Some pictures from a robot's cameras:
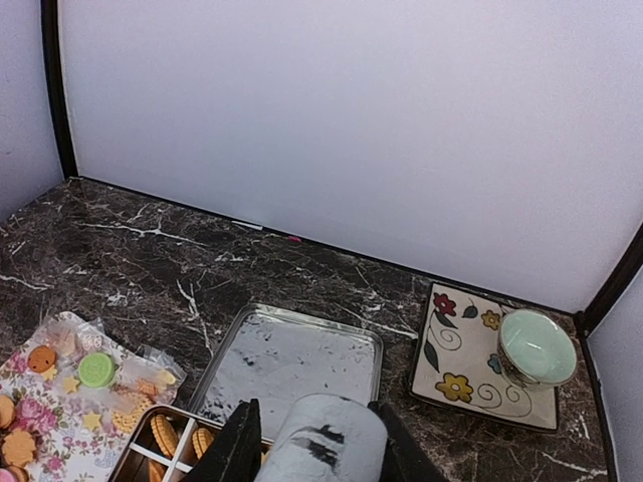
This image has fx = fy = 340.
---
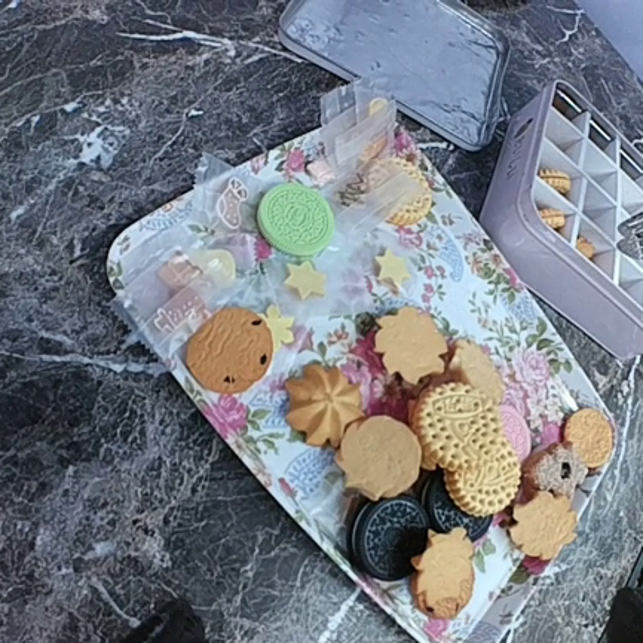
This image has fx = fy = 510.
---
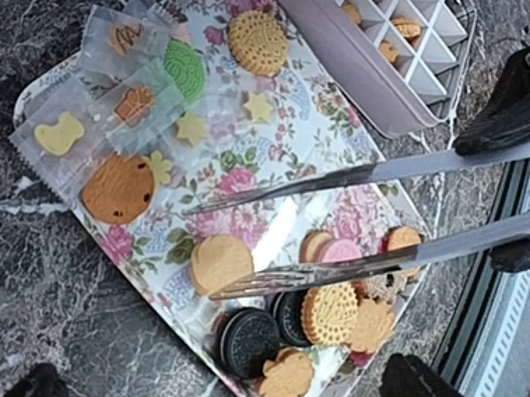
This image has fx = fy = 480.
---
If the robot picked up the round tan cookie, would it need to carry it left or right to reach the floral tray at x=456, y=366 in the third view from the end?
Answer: right
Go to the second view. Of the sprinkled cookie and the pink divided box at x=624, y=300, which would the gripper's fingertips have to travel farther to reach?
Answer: pink divided box
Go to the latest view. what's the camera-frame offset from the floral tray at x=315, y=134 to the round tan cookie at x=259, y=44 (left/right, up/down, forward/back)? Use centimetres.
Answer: left 4.4; up 6.5; back 1.9
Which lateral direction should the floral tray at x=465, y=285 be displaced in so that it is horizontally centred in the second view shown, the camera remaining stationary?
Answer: left
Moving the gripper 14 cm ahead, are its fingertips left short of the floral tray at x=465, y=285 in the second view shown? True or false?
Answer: true
